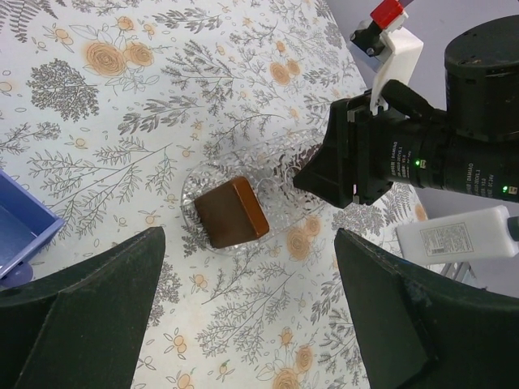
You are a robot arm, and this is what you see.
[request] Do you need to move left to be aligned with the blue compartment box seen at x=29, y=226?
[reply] yep
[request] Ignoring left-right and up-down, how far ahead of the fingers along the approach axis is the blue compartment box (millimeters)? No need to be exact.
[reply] approximately 59 millimetres
